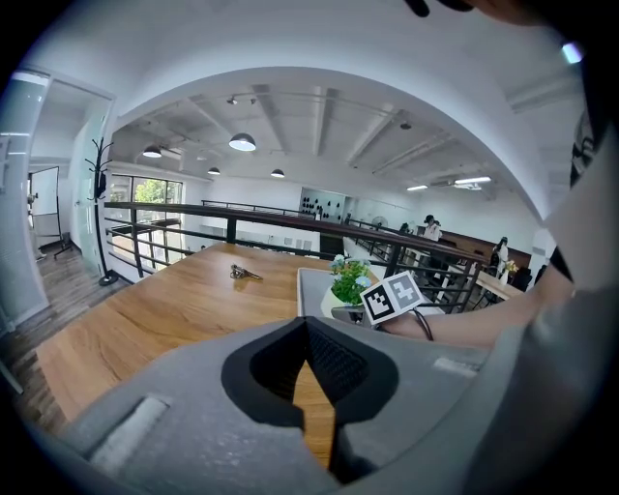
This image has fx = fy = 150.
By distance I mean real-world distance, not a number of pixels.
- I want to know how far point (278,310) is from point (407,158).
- 581.9 cm
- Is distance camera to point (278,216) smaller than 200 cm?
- yes
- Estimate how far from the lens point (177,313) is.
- 29.9 cm
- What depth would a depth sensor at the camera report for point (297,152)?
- 607.5 cm
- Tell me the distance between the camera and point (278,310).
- 42.1 cm
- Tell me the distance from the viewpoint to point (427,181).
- 476.3 cm
